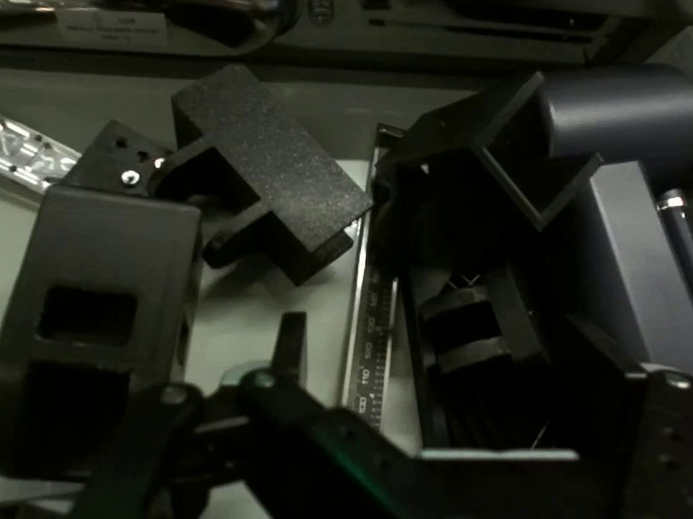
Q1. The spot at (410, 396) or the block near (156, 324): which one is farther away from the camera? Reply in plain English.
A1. Between the spot at (410, 396) and the block near (156, 324), the more distant from the lens is the spot at (410, 396).

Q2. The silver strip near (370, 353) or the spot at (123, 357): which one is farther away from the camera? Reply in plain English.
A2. Between the silver strip near (370, 353) and the spot at (123, 357), the more distant from the lens is the silver strip near (370, 353).

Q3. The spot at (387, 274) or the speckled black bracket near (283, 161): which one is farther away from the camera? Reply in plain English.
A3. Between the spot at (387, 274) and the speckled black bracket near (283, 161), the more distant from the lens is the spot at (387, 274).

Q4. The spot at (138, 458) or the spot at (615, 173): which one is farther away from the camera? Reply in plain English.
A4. Between the spot at (138, 458) and the spot at (615, 173), the more distant from the lens is the spot at (615, 173).

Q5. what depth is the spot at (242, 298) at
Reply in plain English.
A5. From the viewpoint of this photo, the spot at (242, 298) is 0.199 m away.

